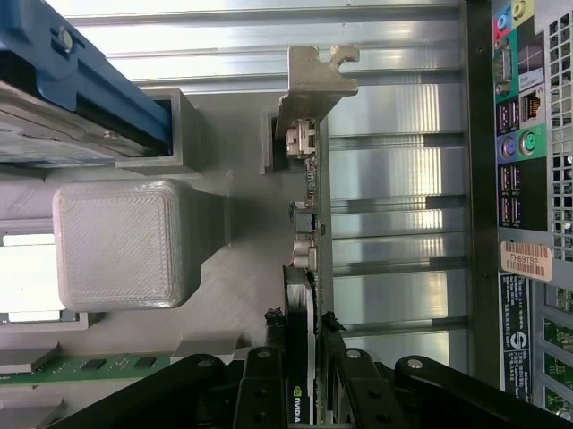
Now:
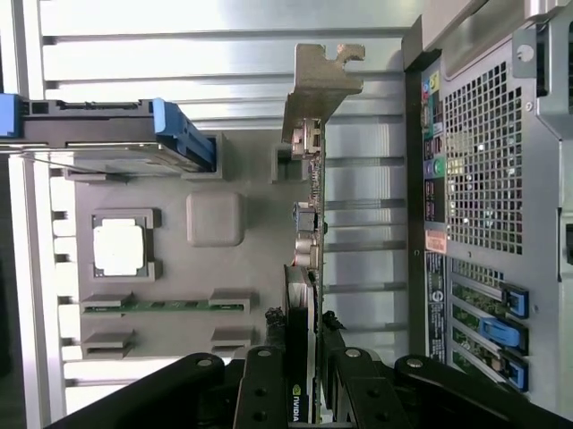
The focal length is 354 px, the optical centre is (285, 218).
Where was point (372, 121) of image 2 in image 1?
[412, 81]
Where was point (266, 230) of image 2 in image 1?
[259, 245]
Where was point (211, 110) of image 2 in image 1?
[173, 67]
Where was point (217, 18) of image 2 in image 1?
out of view
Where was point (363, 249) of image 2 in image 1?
[401, 270]
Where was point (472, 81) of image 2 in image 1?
out of view
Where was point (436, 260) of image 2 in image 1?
[516, 286]
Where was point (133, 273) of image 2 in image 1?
[55, 316]
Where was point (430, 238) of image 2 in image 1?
[510, 253]
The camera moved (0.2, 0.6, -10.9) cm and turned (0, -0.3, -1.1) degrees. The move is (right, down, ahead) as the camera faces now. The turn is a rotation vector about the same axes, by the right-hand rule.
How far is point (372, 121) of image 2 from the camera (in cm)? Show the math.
In image 1: (412, 81)
Lens distortion: small
Without the rotation = (412, 81) rotated by (0, 0.3, 1.1) degrees = (417, 83)
Disparity in x = 417 - 372 = 45 px
Pixels from centre = 417 - 285 = 132 px
Depth = (focal length × move right - pixels from centre × move ahead) / disparity = (354 × 0.2 - 132 × (-10.9)) / 45 = (70.8 - (-1438.8)) / 45 = 1509.6 / 45 = 33.5 cm
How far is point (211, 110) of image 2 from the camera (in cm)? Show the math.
In image 1: (173, 67)
Lens distortion: small
Without the rotation = (173, 67) rotated by (0, 0.3, 1.1) degrees = (178, 65)
Disparity in y = 65 - 110 = -45 px
Pixels from centre = 65 - 218 = -153 px
Depth = (focal length × move down - pixels from centre × move ahead) / disparity = (354 × 0.6 - (-153) × (-10.9)) / (-45) = (212.4 - 1667.7) / (-45) = -1455.3 / (-45) = 32.3 cm
